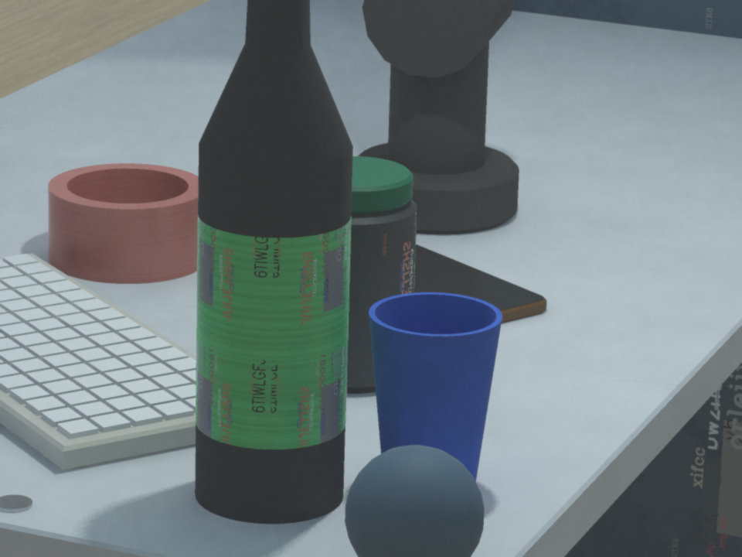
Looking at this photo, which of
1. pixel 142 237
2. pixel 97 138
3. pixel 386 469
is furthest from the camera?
pixel 97 138

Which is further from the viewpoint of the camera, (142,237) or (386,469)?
(142,237)

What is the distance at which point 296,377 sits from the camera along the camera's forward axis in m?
1.515

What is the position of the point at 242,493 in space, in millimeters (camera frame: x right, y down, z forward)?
(-64, 107, 1534)

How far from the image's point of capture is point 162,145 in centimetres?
217.8

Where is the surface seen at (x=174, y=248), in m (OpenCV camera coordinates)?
(-0.121, -0.018, 1.890)

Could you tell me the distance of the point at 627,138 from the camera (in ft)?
7.319

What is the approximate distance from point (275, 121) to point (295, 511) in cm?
20.1

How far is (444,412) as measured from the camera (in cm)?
154.9

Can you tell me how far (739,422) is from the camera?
262.4 centimetres

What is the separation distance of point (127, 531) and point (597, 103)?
88.6cm

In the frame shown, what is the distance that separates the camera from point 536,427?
1.675 m

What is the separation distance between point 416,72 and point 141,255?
22.6cm

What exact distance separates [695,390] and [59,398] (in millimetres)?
375

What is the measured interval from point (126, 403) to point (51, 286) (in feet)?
0.655

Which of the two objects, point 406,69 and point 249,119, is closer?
point 249,119

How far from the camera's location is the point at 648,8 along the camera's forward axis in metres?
2.550

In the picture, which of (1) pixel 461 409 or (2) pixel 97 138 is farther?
(2) pixel 97 138

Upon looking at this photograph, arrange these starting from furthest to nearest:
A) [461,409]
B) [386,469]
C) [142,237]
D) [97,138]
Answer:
[97,138] > [142,237] > [461,409] > [386,469]

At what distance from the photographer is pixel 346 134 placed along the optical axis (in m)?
1.509

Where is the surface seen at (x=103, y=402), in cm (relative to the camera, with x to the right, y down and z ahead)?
(-14.3, 6.7, 165.1)

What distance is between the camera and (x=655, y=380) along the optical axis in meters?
1.750

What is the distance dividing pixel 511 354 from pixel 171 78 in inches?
25.47
